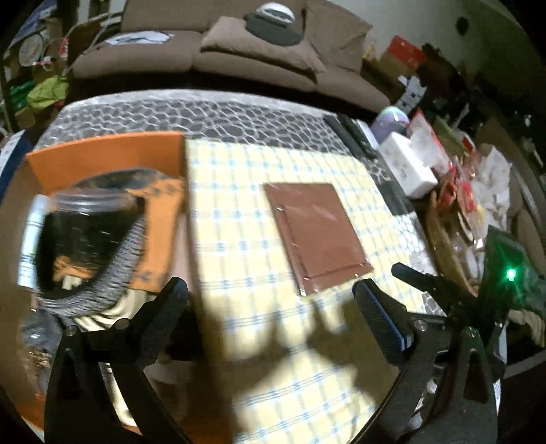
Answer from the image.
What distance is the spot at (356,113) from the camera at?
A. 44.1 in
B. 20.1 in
A
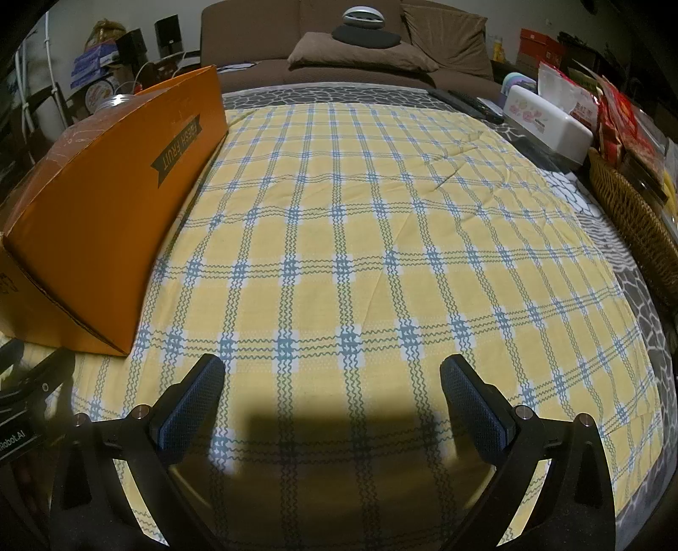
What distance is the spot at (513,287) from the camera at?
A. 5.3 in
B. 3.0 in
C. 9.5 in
A
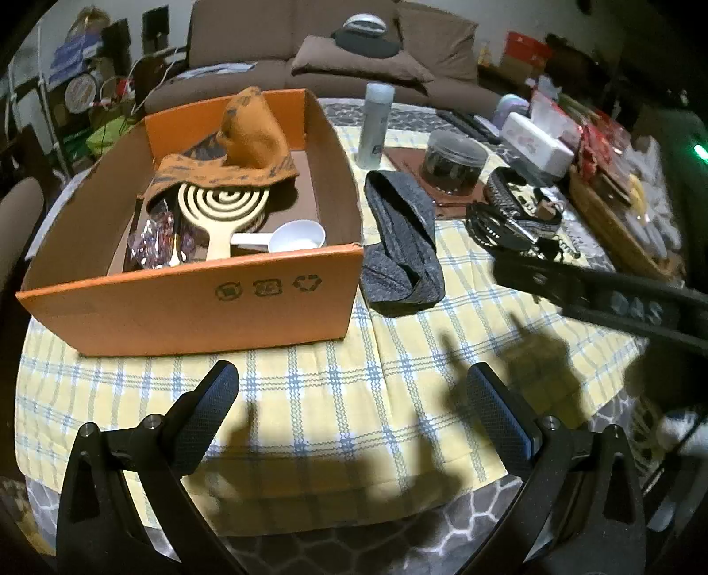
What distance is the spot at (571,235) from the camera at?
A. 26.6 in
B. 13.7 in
B
